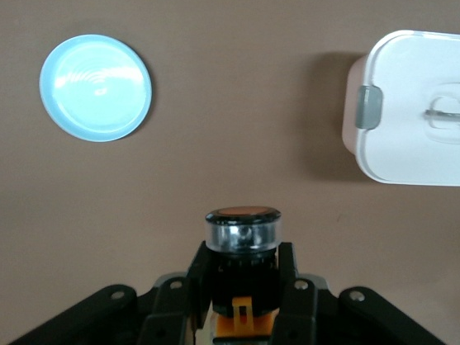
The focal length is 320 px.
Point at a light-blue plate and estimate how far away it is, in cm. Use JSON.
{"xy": [96, 87], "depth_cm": 57.1}
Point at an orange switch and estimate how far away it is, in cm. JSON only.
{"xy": [243, 233], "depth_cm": 13.8}
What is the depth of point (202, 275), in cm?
13.0
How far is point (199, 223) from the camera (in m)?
0.643
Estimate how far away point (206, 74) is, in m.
0.593
